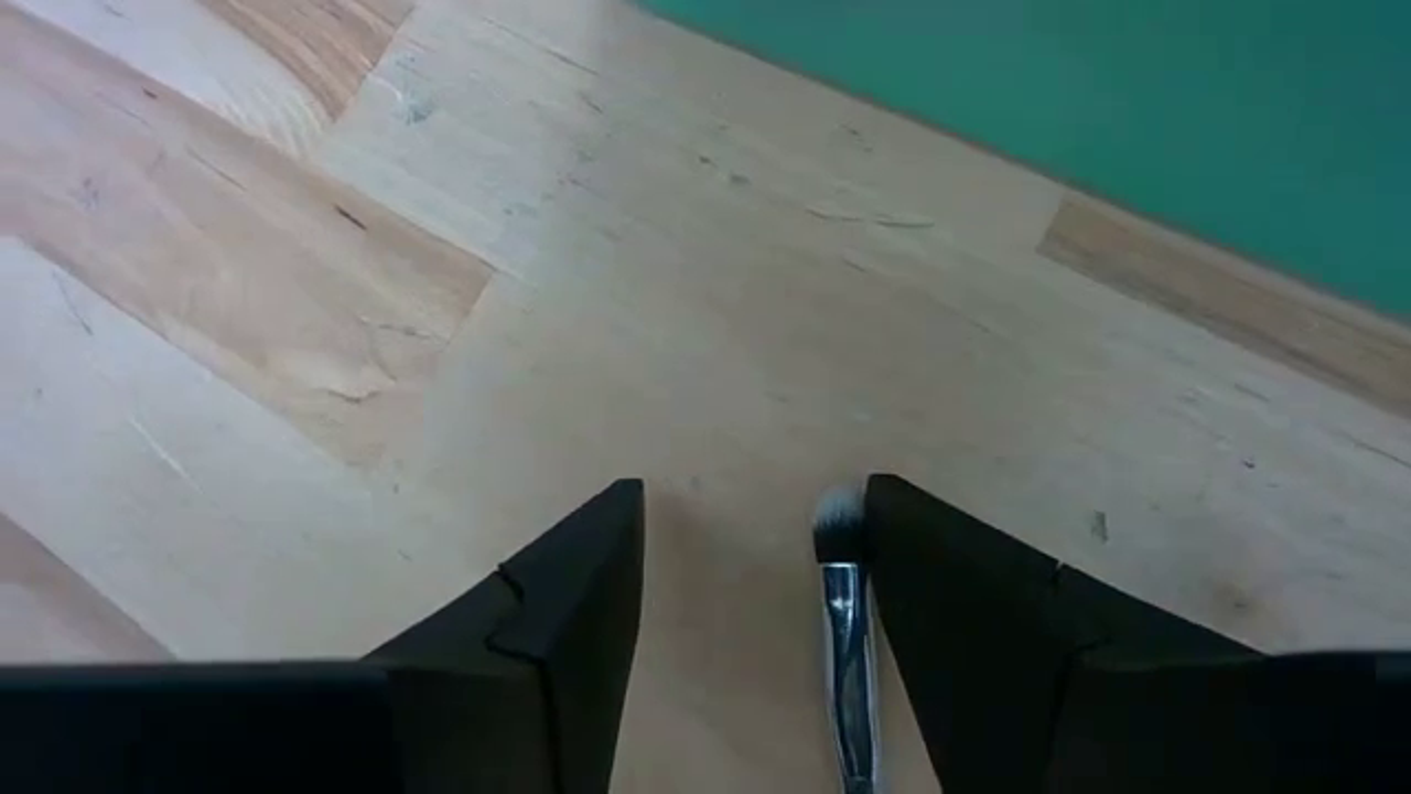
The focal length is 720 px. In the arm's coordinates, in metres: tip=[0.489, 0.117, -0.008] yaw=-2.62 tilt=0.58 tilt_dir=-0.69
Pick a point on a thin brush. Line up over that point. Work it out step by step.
Thin brush: pixel (841, 528)
Where the gripper would land: (774, 512)
Offset right in the picture ≈ 0.010 m
Offset up in the picture ≈ -0.002 m
Picture right, in the arm's axes = (cos(yaw), sin(yaw)) = (cos(-2.62), sin(-2.62)) = (-0.867, -0.498)
Picture up, in the arm's axes = (-sin(yaw), cos(yaw)) = (0.498, -0.867)
Move = offset right × picture right + offset up × picture up = 0.010 × (-0.867, -0.498) + (-0.002) × (0.498, -0.867) = (-0.010, -0.003) m
New position = tip + move = (0.489, 0.117) + (-0.010, -0.003) = (0.479, 0.114) m
Distance to move = √((-0.010)² + (-0.003)²) = 0.010 m
Lined up already (within 0.02 m)? 0.010 < 0.02, so yes
